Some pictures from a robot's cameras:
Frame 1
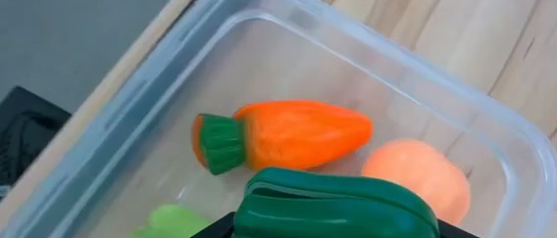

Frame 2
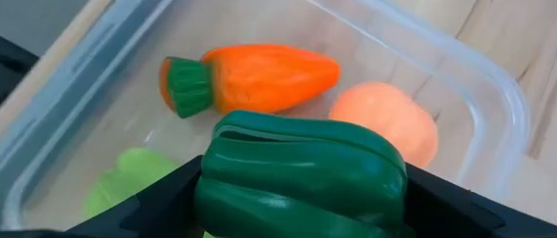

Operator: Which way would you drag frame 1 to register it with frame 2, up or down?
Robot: up
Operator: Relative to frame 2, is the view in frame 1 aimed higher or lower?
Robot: higher
